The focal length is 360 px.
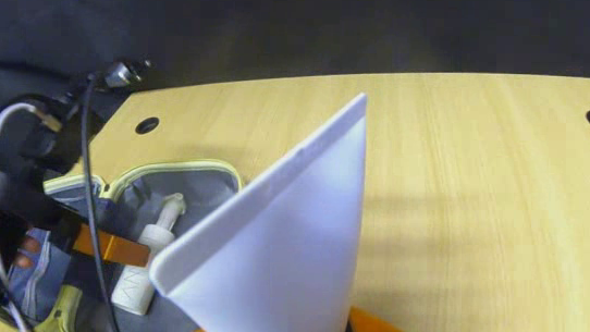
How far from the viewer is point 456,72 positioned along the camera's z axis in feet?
1.824

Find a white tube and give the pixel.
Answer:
[287,247]

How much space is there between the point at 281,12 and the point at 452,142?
341mm

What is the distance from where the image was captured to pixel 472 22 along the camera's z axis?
0.452 metres

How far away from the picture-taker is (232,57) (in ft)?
1.947

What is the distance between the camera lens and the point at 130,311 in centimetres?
36.9

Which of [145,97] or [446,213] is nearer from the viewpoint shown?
[446,213]

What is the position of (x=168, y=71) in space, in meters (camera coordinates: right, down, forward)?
(-0.252, -0.213, 0.636)

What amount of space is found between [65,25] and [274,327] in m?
0.717

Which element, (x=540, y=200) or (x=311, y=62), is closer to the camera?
(x=540, y=200)

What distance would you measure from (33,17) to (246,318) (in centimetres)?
76.4

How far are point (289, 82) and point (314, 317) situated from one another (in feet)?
1.976

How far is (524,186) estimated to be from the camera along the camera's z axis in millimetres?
384

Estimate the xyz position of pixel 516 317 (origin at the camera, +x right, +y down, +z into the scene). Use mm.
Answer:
(234, 182, 280)

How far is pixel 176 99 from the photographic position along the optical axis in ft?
2.274

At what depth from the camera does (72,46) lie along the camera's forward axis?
57.0cm

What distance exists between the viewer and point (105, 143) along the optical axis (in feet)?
2.119

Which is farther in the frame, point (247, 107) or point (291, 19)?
point (247, 107)
